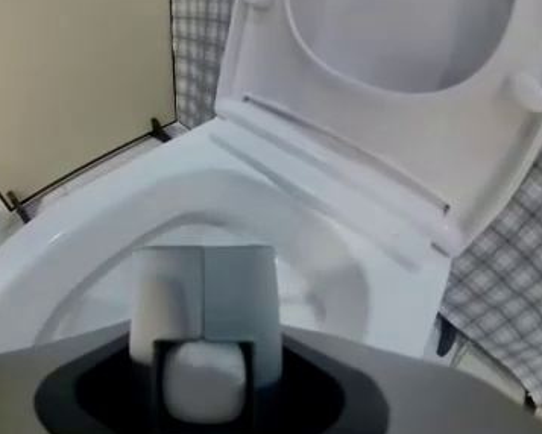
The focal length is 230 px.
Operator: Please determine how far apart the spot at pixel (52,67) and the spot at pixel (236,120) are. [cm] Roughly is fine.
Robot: I'd say 74 cm.
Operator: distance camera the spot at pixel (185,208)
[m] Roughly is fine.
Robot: 0.30 m or so.
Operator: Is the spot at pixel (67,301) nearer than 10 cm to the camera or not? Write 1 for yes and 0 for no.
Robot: 0
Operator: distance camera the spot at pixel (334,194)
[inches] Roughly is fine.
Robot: Around 10 in.
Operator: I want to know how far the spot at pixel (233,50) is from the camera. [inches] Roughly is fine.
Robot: That's 11 in.
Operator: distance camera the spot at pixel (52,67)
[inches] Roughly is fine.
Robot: 17 in.
